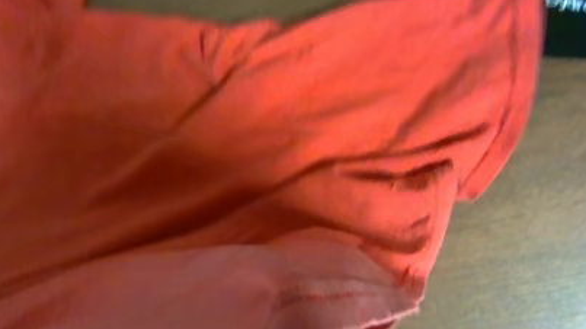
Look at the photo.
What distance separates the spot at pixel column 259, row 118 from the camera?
It's about 37.3 centimetres away.
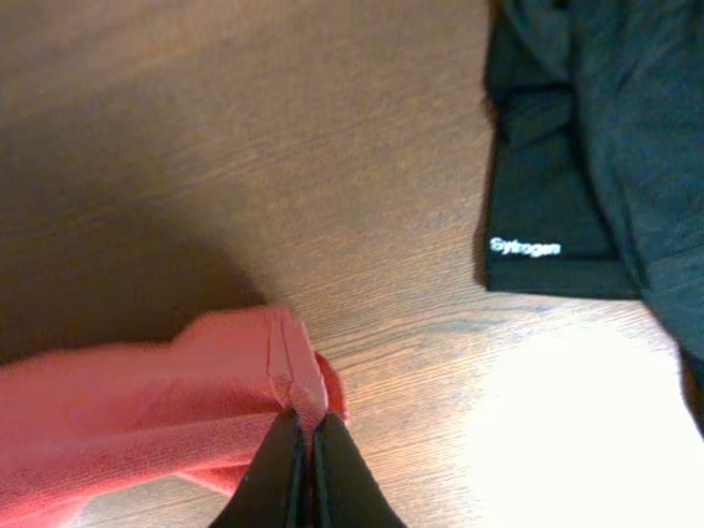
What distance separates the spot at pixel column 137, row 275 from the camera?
It's about 37.0 centimetres away.
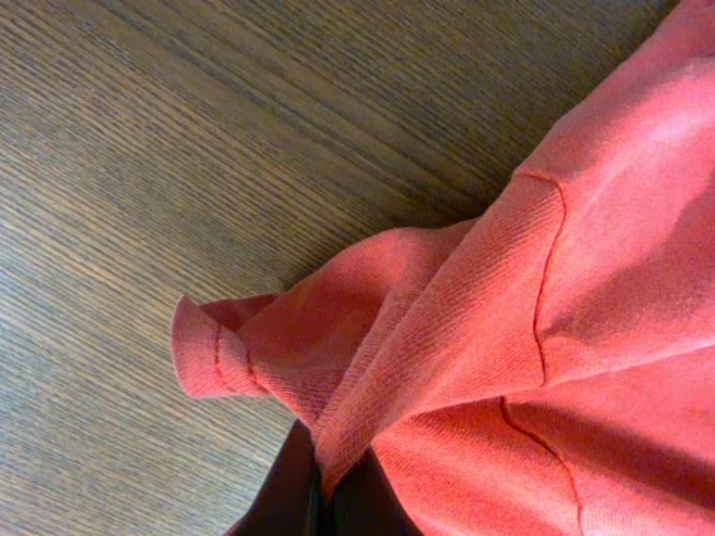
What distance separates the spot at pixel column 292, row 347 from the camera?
It's about 15.7 centimetres away.
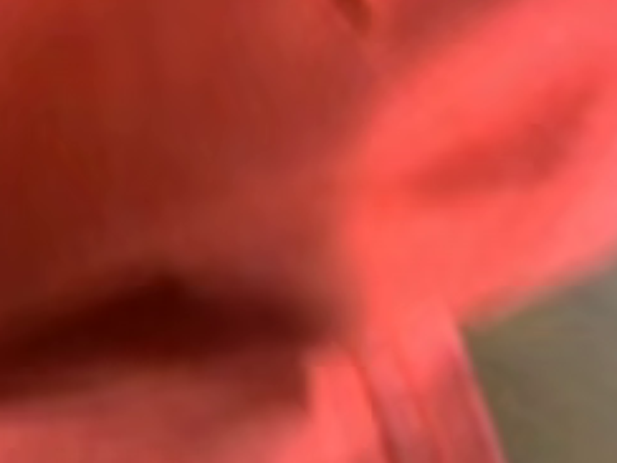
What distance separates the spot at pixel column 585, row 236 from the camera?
It's about 11.6 centimetres away.
